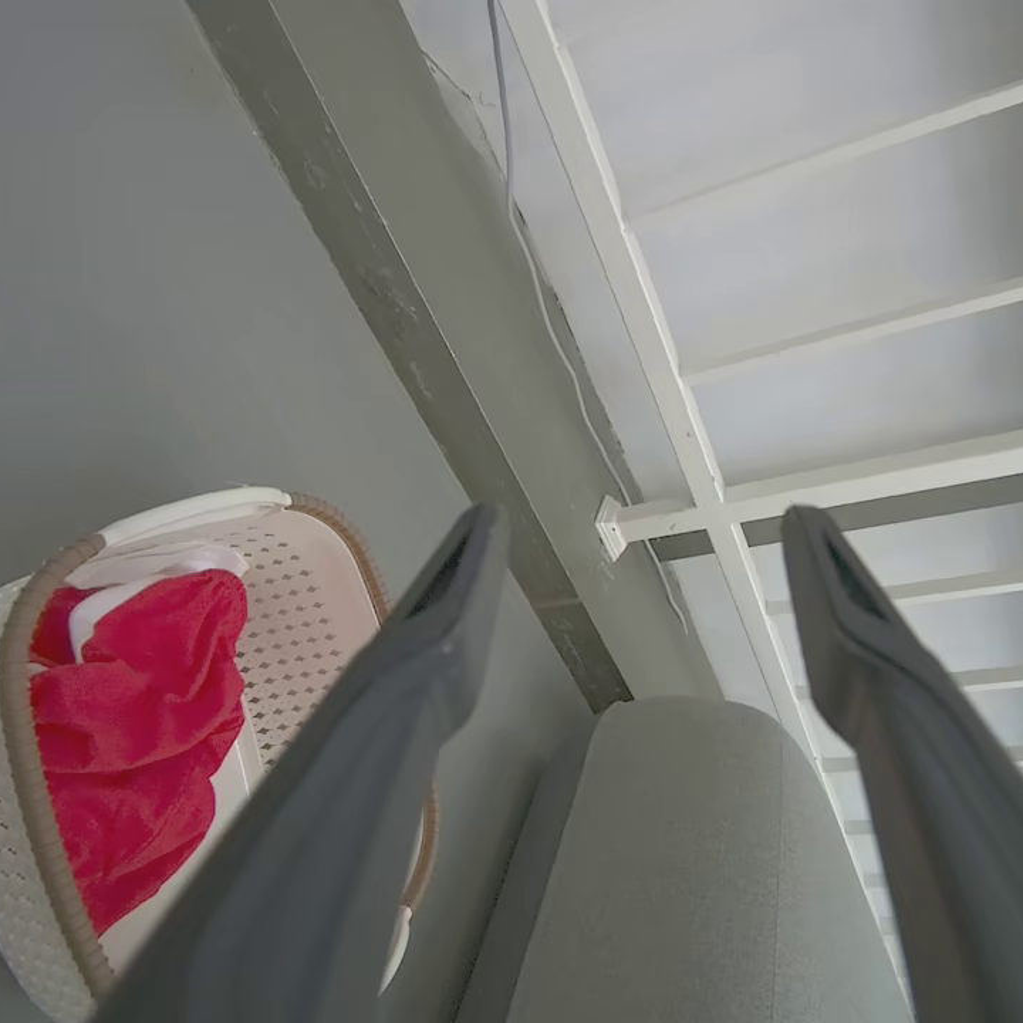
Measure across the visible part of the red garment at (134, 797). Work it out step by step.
Real size ≈ 15.7 cm
Opposite edges: (131, 909), (140, 592)
Size in the image = √((140 - 131)² + (909 - 592)²) = 317 px
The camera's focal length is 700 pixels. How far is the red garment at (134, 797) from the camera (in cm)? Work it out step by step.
Distance = focal length × real size / size in the image = 700 × 15.7 / 317 = 34.7 cm
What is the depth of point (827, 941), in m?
0.611
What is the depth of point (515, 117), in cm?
92.8
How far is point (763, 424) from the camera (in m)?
1.121
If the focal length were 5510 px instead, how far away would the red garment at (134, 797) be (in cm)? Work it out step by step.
Distance = focal length × real size / size in the image = 5510 × 15.7 / 317 = 272.9 cm
